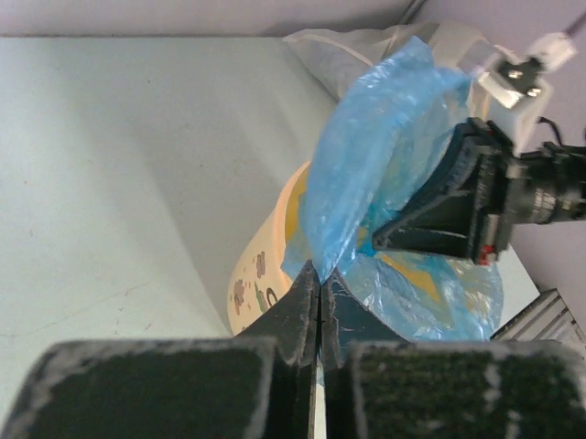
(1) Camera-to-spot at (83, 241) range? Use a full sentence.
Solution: The range from the camera to the spot at (83, 241) is 19.7in.
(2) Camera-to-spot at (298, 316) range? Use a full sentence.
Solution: The range from the camera to the spot at (298, 316) is 3.5in.
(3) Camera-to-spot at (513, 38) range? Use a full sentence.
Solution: The range from the camera to the spot at (513, 38) is 29.6in.
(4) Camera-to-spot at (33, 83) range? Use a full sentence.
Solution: The range from the camera to the spot at (33, 83) is 22.0in.
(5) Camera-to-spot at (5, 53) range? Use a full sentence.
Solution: The range from the camera to the spot at (5, 53) is 22.1in.
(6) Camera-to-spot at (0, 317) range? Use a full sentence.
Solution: The range from the camera to the spot at (0, 317) is 17.3in.
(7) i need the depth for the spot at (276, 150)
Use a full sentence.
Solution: The camera sees the spot at (276, 150) at a depth of 26.5in.
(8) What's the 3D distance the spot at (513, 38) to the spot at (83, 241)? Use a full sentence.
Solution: Going straight from the spot at (513, 38) to the spot at (83, 241) covers 33.0in.
